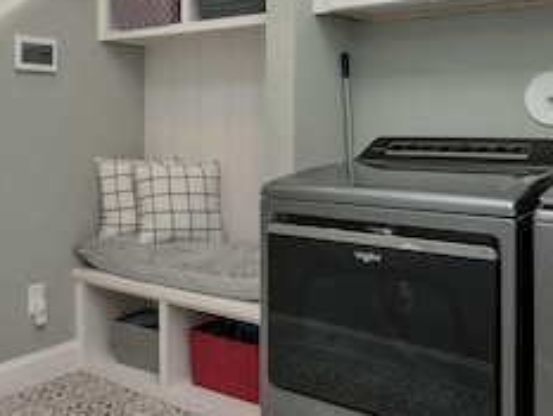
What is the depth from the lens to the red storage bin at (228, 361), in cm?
260.2
